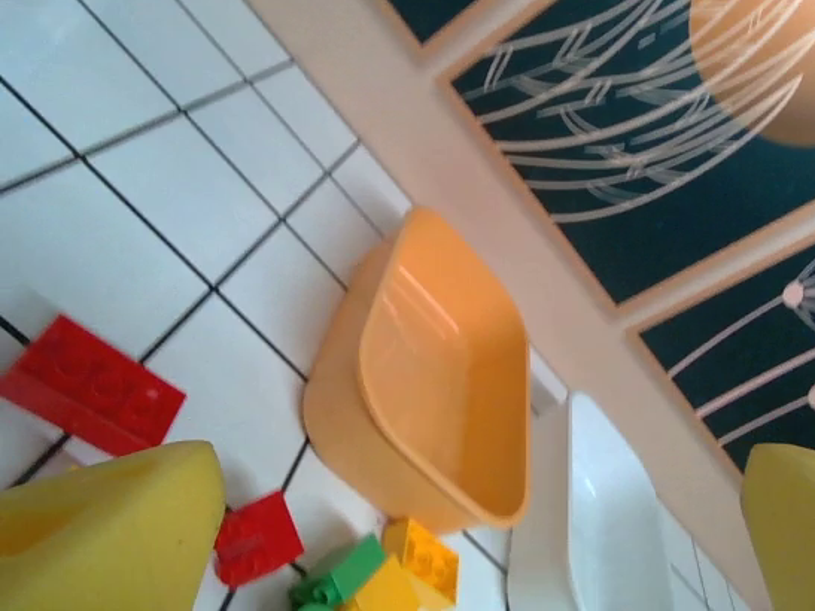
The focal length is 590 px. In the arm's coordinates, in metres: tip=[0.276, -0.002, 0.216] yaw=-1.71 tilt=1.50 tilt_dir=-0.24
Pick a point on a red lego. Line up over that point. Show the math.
Red lego: at (90, 383)
Spot straight below the gripper: below the image
Error right in the image ~ -0.023 m
Error up in the image ~ 0.110 m
Image right, in the arm's axes = (cos(yaw), sin(yaw)) = (cos(-1.71), sin(-1.71)) = (-0.139, -0.990)
Image up, in the arm's axes = (-sin(yaw), cos(yaw)) = (0.990, -0.139)
Move = error right * image right + error up * image up = -0.023 * (-0.139, -0.990) + 0.110 * (0.990, -0.139) = (0.112, 0.007) m
Target = tip + move = (0.276, -0.002) + (0.112, 0.007) = (0.388, 0.005) m
Length of the move = sqrt(0.112**2 + 0.007**2) = 0.112 m
Lined up before the move (within 0.02 m)? 0.112 >= 0.02, so no
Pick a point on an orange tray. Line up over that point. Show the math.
Orange tray: at (432, 373)
Spot straight below the gripper: below the image
Error right in the image ~ 0.190 m
Error up in the image ~ 0.296 m
Image right, in the arm's axes = (cos(yaw), sin(yaw)) = (cos(-1.71), sin(-1.71)) = (-0.139, -0.990)
Image up, in the arm's axes = (-sin(yaw), cos(yaw)) = (0.990, -0.139)
Move = error right * image right + error up * image up = 0.190 * (-0.139, -0.990) + 0.296 * (0.990, -0.139) = (0.267, -0.229) m
Target = tip + move = (0.276, -0.002) + (0.267, -0.229) = (0.543, -0.231) m
Length of the move = sqrt(0.267**2 + (-0.229)**2) = 0.352 m
Lined up before the move (within 0.02 m)? 0.352 >= 0.02, so no
